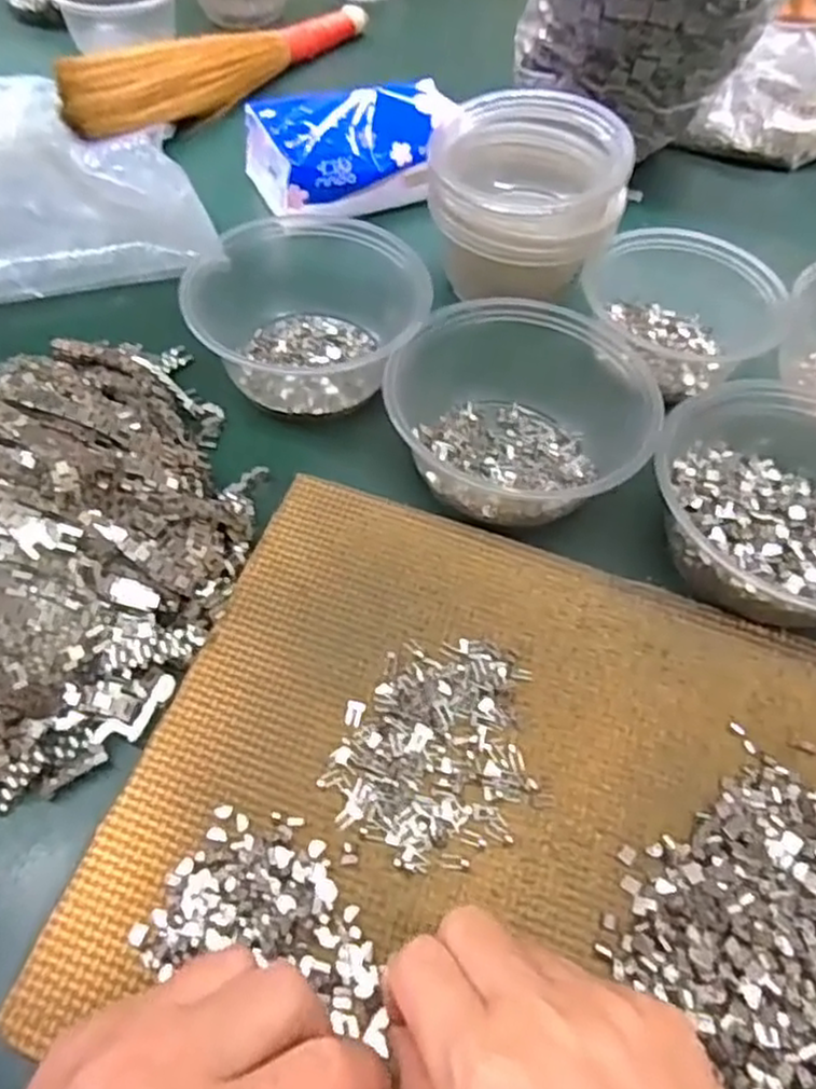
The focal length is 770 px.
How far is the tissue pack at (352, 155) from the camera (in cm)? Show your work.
Edges: (245, 137), (460, 110)
True span ≈ 15.6 cm
Span in pixels = √((460 - 245)² + (137 - 110)²) = 217 px
Depth = focal length · true span / span in pixels = 770 · 15.6 / 217 = 55.4 cm
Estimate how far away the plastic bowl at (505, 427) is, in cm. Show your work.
Edges: (385, 410), (665, 410)
True span ≈ 15.0 cm
Span in pixels = 665 - 385 = 280 px
Depth = focal length · true span / span in pixels = 770 · 15.0 / 280 = 41.2 cm
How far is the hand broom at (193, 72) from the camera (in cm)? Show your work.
Edges: (57, 88), (364, 31)
True span ≈ 26.3 cm
Span in pixels = √((364 - 57)² + (88 - 31)²) = 312 px
Depth = focal length · true span / span in pixels = 770 · 26.3 / 312 = 64.9 cm
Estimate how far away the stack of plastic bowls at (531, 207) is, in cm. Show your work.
Edges: (531, 89), (531, 300)
True span ≈ 13.3 cm
Span in pixels = 300 - 89 = 211 px
Depth = focal length · true span / span in pixels = 770 · 13.3 / 211 = 48.5 cm
